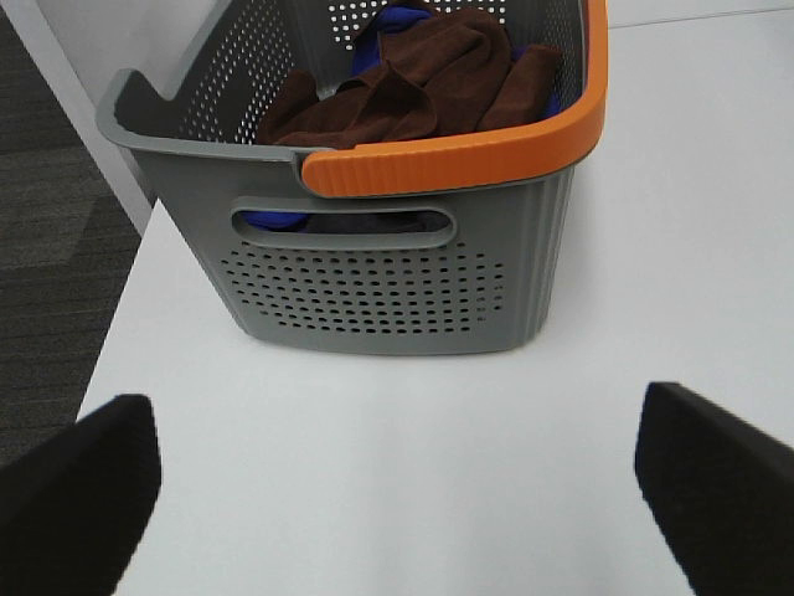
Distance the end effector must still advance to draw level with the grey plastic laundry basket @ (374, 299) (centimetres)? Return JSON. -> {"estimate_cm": 24.2}
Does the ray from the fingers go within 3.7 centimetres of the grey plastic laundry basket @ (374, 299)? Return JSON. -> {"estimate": false}
